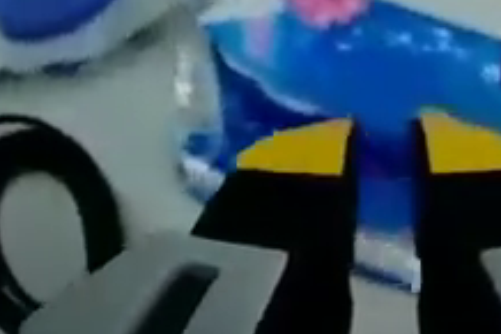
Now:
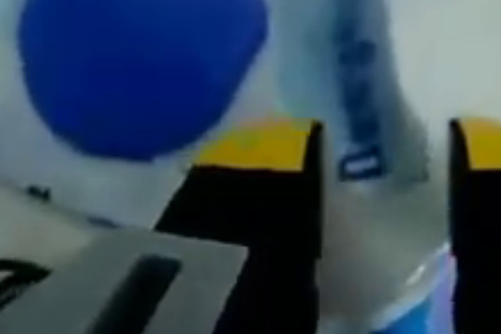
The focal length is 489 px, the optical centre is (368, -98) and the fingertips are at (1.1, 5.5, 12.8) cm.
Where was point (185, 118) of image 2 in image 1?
[95, 0]
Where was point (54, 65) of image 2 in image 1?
out of view
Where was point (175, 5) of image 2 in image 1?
out of view
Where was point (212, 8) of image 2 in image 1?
out of view
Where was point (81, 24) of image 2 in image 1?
out of view
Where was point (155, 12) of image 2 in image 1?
out of view
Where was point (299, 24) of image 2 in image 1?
out of view
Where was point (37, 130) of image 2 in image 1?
[0, 42]
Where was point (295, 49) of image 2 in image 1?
out of view
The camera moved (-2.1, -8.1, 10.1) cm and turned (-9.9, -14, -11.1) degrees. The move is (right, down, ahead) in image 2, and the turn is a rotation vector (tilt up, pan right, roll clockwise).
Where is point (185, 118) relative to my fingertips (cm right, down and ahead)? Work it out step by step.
In image 1: (95, 0)
Lens distortion: too large to triangulate
Estimated depth ≈ 13.4 cm
Right of the camera ≈ -5.7 cm
Down from the camera ≈ 6.7 cm
From the fingertips = (right, down, depth) − fingertips = (-5.7, 6.7, 13.4) − (1.1, 5.5, 12.8) = (-6.8, 1.2, 0.6) cm
If I closed now, would that point be between the fingertips? no
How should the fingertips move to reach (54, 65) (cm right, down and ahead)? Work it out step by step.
In image 1: out of view, so can't triangulate
Estimated depth ≈ 14.6 cm
Right of the camera ≈ -11.7 cm
Down from the camera ≈ 6.0 cm
From the fingertips = (right, down, depth) − fingertips = (-11.7, 6.0, 14.6) − (1.1, 5.5, 12.8) = (-12.8, 0.5, 1.8) cm
If I closed now, would that point be between the fingertips? no
